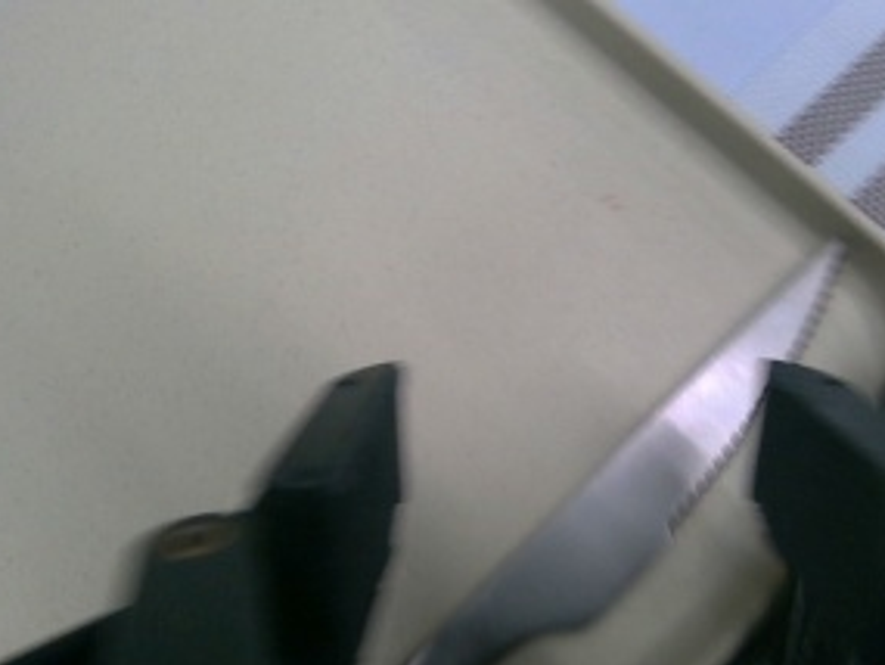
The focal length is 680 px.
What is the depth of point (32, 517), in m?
0.154
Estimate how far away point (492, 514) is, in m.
0.145
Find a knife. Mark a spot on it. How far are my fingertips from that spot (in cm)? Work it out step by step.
Where the fingertips would meet: pixel (570, 411), depth ≈ 11.2 cm
Knife: pixel (579, 560), depth ≈ 14.1 cm
Forward = object depth − fingertip depth = 14.1 − 11.2 = 2.9 cm
Right of the fingertips ≈ 0.4 cm
Down from the fingertips ≈ 3.3 cm
Total distance = √(forward² + right² + down²) = √(2.9² + 0.4² + 3.3²) = 4.4 cm
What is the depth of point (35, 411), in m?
0.159
